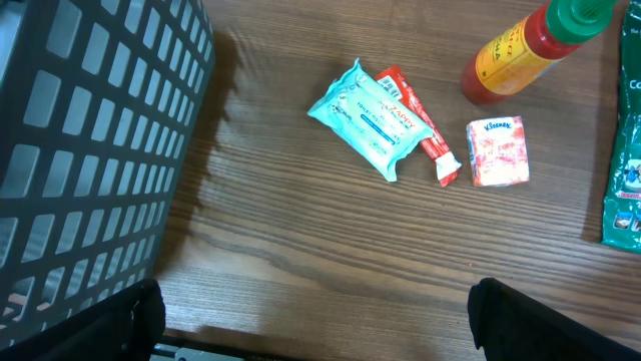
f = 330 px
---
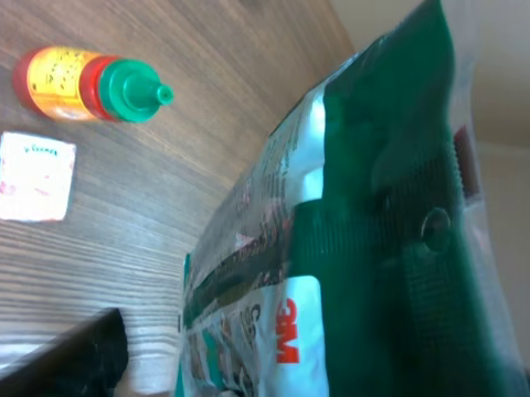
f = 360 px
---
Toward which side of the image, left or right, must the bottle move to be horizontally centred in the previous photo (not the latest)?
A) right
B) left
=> B) left
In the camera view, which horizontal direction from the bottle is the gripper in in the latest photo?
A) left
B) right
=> B) right
